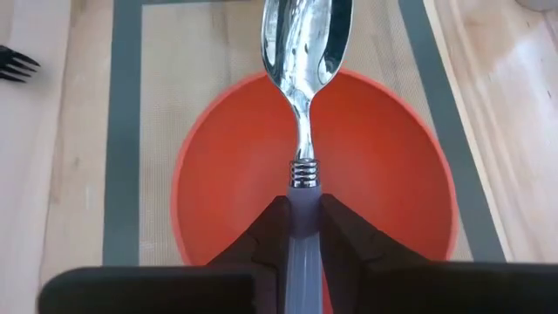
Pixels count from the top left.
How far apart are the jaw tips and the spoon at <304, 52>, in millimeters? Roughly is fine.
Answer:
57 mm
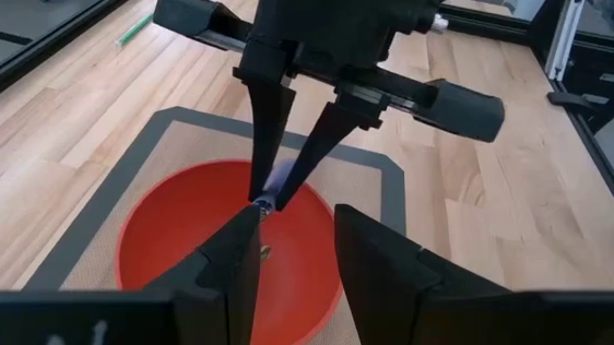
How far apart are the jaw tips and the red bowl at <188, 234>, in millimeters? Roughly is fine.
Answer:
202 mm
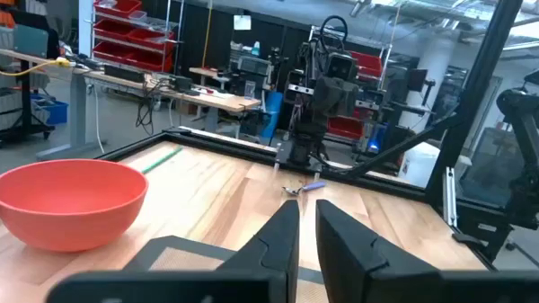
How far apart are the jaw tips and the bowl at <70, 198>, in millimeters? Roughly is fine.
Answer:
408 mm
